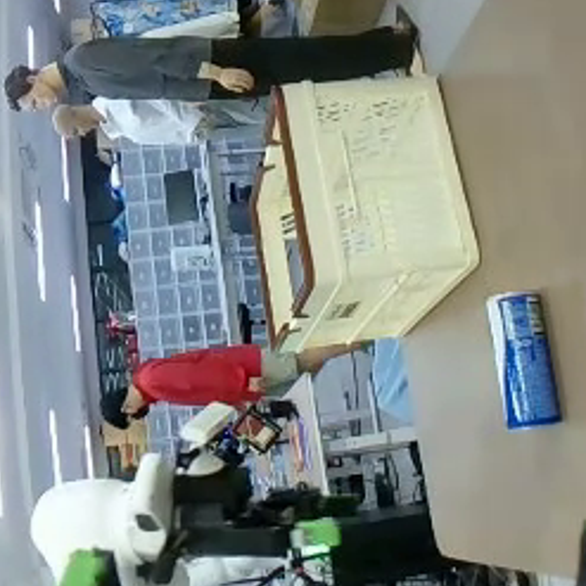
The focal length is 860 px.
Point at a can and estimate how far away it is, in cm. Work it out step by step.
Location: (518, 323)
Endpoints: (511, 292), (535, 425)
Apparent size = sqrt((535 - 511)^2 + (425 - 292)^2) = 135 px
True size: about 13.0 cm
Distance = focal length * true size / apparent size = 860 * 13.0 / 135 = 82.8 cm
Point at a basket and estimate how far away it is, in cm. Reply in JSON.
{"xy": [361, 209], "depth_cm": 93.9}
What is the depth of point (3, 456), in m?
5.04
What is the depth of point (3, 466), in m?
4.95
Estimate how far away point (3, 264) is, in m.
5.38
